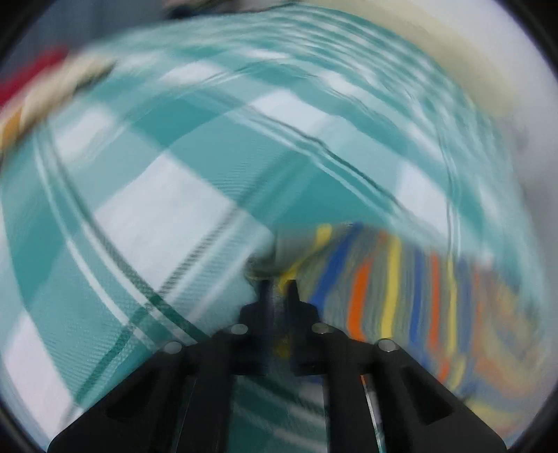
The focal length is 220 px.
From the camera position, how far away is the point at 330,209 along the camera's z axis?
14.5 cm

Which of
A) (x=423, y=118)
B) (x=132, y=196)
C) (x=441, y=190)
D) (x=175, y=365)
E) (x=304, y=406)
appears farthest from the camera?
(x=423, y=118)

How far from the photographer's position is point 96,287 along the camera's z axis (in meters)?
0.087

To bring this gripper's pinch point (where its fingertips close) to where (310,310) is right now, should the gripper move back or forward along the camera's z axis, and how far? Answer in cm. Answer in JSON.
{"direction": "back", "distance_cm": 3.8}

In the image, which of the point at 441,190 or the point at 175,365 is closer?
the point at 175,365

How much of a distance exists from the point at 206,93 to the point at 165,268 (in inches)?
7.34

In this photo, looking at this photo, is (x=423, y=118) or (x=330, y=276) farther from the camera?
(x=423, y=118)

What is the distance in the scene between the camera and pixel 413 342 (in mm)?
110

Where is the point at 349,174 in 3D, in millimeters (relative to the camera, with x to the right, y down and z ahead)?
(61, -47, 166)

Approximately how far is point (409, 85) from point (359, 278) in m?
0.786

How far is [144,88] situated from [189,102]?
0.086m

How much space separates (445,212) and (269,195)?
0.194 meters

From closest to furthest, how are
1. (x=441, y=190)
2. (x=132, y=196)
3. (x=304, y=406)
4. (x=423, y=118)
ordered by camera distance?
(x=304, y=406) → (x=132, y=196) → (x=441, y=190) → (x=423, y=118)

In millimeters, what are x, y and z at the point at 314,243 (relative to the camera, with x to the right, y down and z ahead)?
(23, 8, 129)

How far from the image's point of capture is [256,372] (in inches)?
2.73

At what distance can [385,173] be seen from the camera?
18.1 cm

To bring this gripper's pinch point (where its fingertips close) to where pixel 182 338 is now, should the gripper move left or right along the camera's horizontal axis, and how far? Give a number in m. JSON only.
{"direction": "left", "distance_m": 0.047}

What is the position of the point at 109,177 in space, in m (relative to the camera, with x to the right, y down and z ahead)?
(-0.123, -0.039, 0.119)

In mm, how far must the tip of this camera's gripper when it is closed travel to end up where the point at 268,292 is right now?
27

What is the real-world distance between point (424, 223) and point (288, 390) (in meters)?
0.175

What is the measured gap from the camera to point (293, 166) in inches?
6.13

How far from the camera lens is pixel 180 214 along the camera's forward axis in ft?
0.393

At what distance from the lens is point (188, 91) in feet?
0.603

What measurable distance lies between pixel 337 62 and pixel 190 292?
0.529 m

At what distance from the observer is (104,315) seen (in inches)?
3.23

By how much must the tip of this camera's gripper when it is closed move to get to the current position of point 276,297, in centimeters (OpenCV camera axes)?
(0.0, 0.1, -2.0)

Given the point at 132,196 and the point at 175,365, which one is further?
the point at 132,196
